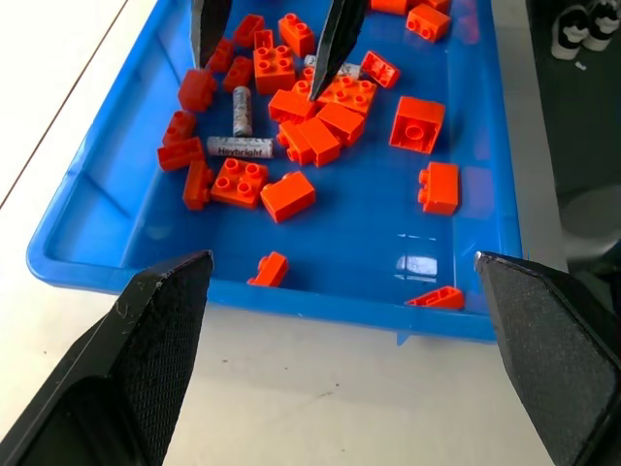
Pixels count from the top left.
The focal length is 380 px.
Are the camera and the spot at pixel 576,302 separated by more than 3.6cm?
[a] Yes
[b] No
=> a
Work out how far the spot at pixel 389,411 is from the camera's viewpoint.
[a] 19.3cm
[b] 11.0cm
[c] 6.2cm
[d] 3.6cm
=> a
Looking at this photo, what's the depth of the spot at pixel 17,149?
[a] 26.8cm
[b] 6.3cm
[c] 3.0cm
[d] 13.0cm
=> a
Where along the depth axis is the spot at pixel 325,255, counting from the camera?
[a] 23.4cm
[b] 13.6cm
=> a
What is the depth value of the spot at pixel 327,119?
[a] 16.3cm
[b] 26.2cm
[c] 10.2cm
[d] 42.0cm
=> b
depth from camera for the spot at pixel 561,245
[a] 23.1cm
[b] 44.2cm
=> a
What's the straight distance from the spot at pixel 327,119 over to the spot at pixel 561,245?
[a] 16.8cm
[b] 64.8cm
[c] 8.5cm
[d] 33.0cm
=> a
